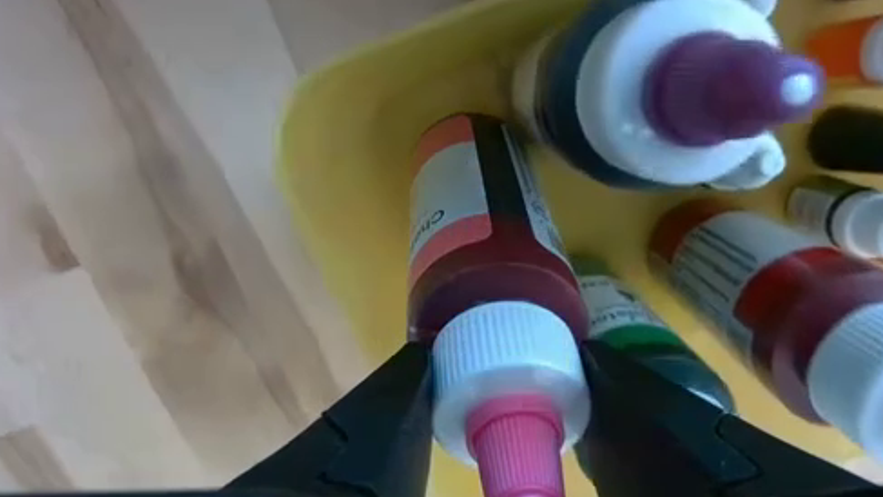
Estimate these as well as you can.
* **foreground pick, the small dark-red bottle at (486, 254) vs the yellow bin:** the small dark-red bottle
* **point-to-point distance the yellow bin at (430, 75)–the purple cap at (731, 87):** 11 cm
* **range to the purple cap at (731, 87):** 7 cm
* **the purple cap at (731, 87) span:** 2 cm
